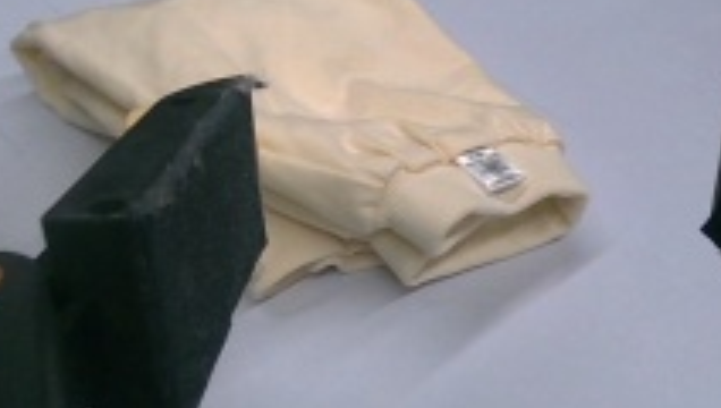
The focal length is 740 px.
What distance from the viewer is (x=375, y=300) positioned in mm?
273

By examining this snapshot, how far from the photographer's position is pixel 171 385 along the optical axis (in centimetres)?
8.1

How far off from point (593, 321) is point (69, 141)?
230 millimetres

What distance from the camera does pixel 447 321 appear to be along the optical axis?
0.881 feet

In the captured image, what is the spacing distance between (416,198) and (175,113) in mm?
160

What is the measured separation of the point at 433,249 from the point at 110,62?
0.145m

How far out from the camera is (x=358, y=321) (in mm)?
267

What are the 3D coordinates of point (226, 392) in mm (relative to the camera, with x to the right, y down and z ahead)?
(-42, 60, 245)

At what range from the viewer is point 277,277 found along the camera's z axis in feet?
0.873

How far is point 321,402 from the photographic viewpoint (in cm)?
24.3

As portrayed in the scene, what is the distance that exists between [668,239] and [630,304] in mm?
44

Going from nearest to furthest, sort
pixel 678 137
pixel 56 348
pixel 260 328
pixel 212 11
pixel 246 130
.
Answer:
1. pixel 56 348
2. pixel 246 130
3. pixel 260 328
4. pixel 212 11
5. pixel 678 137

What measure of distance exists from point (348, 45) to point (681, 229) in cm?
17.1

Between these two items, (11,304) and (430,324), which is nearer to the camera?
(11,304)

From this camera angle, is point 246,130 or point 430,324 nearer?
point 246,130

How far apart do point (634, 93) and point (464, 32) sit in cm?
10.2

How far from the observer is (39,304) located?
0.072m

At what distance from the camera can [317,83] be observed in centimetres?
31.9

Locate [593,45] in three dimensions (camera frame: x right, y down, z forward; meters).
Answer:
(0.135, -0.092, 0.412)

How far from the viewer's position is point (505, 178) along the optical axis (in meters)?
0.268

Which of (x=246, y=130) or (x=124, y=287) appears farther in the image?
(x=246, y=130)

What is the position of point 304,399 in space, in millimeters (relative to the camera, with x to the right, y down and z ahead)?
(-17, 63, 244)

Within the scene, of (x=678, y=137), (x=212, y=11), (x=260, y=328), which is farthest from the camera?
(x=678, y=137)
